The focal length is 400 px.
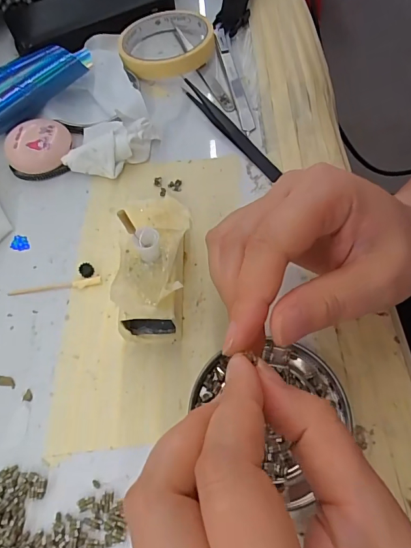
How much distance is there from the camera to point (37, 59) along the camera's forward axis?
0.30m

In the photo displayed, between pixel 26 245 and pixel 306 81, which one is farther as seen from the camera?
pixel 306 81

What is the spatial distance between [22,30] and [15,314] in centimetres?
28.6

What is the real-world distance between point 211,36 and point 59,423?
1.087 ft

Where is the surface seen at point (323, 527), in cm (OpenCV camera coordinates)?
(3.5, 7.4, 12.3)

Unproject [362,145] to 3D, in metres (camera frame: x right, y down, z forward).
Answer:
(0.622, -0.509, 1.539)

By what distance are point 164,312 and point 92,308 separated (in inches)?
2.46

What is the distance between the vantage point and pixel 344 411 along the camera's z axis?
0.21 metres

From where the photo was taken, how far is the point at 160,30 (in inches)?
14.93

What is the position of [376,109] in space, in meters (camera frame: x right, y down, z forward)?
(0.657, -0.635, 1.486)

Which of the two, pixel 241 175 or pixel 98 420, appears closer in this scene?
pixel 98 420

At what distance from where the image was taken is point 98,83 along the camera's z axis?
33.2cm

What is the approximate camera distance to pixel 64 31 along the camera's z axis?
1.161 feet

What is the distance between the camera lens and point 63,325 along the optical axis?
0.25 meters

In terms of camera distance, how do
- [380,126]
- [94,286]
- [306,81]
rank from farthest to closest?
[380,126] → [306,81] → [94,286]

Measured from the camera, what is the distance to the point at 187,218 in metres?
0.23

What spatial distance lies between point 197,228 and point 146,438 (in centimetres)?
13.1

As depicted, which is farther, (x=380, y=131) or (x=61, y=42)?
(x=380, y=131)

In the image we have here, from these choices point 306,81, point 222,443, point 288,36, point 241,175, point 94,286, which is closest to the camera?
point 222,443

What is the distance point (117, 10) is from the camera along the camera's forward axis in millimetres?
360

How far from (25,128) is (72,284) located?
132 millimetres

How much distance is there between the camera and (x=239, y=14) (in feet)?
1.22

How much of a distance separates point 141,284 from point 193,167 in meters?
0.12
